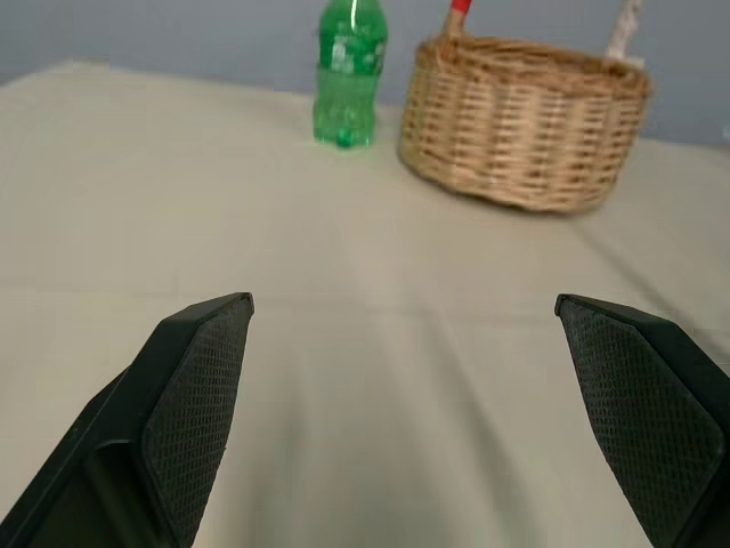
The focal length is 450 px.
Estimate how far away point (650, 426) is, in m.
0.07
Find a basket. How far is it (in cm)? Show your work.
Position in the image: (522, 125)
Edge pixels: (406, 106), (646, 106)
Apparent span = 646 − 406 = 240 px
True span ≈ 18.5 cm
Distance = focal length × true span ÷ apparent span = 450 × 18.5 ÷ 240 = 34.7 cm
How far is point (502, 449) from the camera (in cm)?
18.1
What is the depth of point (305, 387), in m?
0.19
